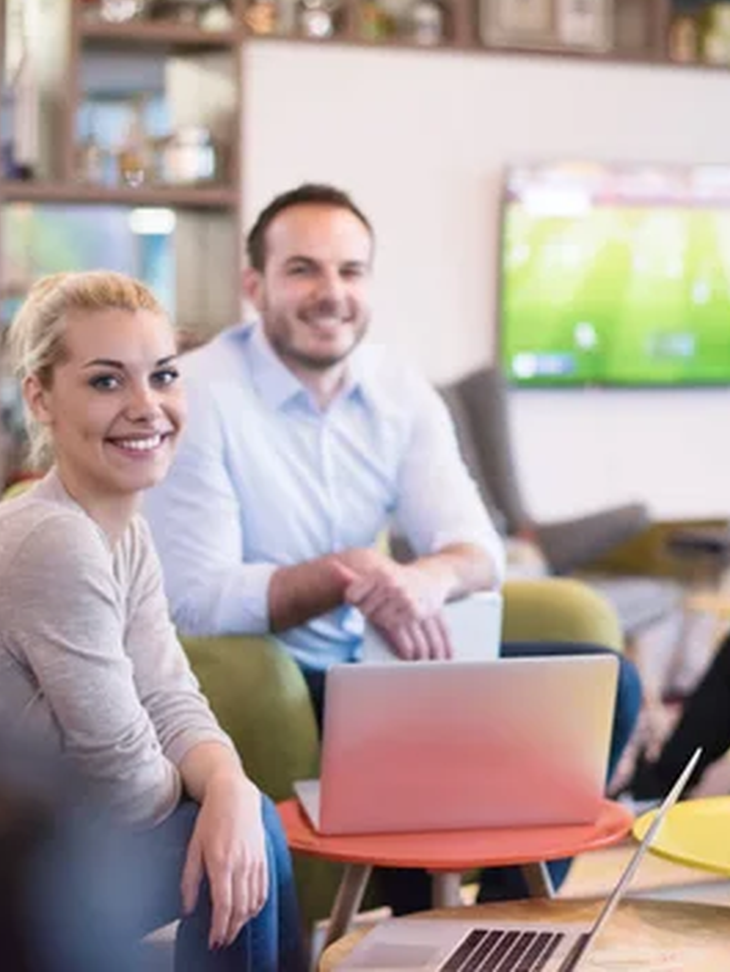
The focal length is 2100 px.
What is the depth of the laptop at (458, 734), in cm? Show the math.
Edge pixels: (296, 784), (608, 772)
Real size: about 26.7 cm
Size in pixels = sqrt((608 - 296)^2 + (784 - 772)^2) = 312 px
Distance from the camera = focal length * real size / size in pixels = 2100 * 26.7 / 312 = 179.7 cm
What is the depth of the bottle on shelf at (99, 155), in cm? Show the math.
Edge pixels: (96, 126), (96, 183)
Real size: about 12.3 cm
Size in pixels = 183 - 126 = 57 px
Distance from the camera = focal length * real size / size in pixels = 2100 * 12.3 / 57 = 453.2 cm
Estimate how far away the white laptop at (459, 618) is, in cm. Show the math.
Edge pixels: (366, 628), (503, 625)
Real size: about 15.3 cm
Size in pixels = sqrt((503 - 366)^2 + (628 - 625)^2) = 137 px
Distance from the camera = focal length * real size / size in pixels = 2100 * 15.3 / 137 = 234.5 cm
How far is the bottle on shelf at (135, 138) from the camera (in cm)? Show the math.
Edge pixels: (133, 100), (133, 187)
Real size: about 18.9 cm
Size in pixels = 187 - 100 = 87 px
Distance from the camera = focal length * real size / size in pixels = 2100 * 18.9 / 87 = 456.2 cm
